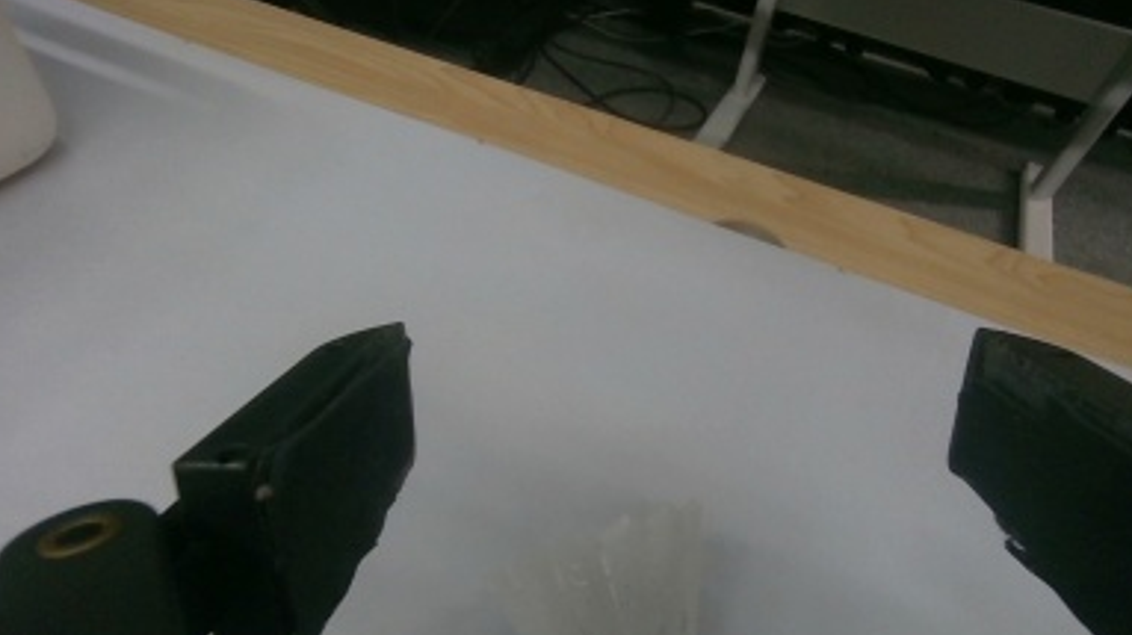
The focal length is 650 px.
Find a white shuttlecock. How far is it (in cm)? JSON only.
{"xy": [598, 598], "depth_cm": 20.2}
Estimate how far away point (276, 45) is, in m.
0.429
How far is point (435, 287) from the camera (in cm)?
27.7
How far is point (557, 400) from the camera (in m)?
0.248
